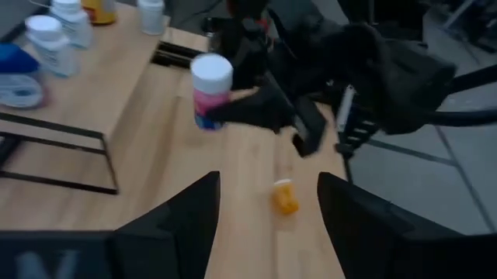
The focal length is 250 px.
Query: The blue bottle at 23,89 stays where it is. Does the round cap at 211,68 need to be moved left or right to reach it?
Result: left
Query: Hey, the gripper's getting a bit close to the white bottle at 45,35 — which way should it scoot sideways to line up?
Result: left
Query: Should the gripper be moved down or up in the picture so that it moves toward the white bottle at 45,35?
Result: up
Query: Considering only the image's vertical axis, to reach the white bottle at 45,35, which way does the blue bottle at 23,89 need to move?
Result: up
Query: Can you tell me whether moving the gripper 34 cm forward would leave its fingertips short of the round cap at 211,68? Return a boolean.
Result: false
